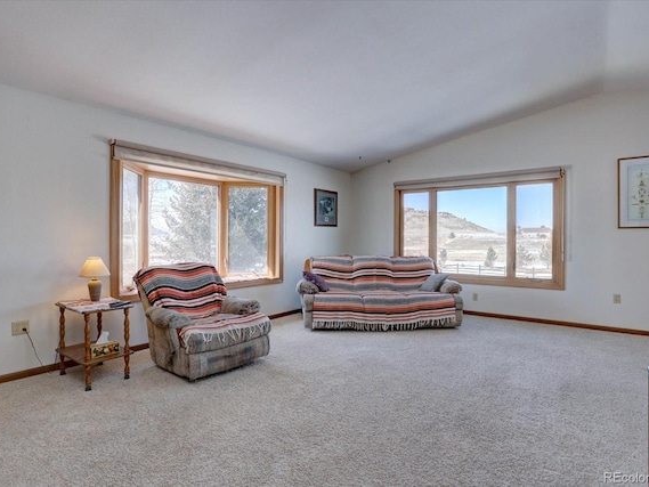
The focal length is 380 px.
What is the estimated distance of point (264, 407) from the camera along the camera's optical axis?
8.13 feet

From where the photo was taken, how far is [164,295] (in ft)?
11.0

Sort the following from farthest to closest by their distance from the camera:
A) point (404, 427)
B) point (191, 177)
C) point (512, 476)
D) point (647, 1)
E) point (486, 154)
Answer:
point (486, 154)
point (191, 177)
point (647, 1)
point (404, 427)
point (512, 476)

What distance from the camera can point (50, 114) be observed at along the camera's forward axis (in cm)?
306

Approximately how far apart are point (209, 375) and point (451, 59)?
11.1 ft

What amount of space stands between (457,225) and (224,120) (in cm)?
379

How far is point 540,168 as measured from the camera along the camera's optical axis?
5079 millimetres

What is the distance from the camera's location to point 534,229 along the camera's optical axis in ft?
17.2

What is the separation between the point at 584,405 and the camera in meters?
2.58

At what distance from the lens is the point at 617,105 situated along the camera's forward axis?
4.64 m

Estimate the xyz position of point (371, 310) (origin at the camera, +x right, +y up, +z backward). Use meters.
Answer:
(0.56, -0.82, -4.59)

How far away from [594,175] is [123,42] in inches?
206

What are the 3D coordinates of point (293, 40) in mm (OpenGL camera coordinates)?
(-227, 1482, -2752)

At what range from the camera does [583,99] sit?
483 centimetres

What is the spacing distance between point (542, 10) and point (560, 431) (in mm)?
2904

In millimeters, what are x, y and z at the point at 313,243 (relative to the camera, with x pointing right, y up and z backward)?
(-186, 0, -5993)

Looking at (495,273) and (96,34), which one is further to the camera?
(495,273)

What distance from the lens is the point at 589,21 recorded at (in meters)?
3.09

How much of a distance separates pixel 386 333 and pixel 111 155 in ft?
11.3

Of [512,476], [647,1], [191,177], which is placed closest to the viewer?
[512,476]

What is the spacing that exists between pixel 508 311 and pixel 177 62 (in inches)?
198

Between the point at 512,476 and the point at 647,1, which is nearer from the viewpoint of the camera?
the point at 512,476

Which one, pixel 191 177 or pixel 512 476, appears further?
pixel 191 177
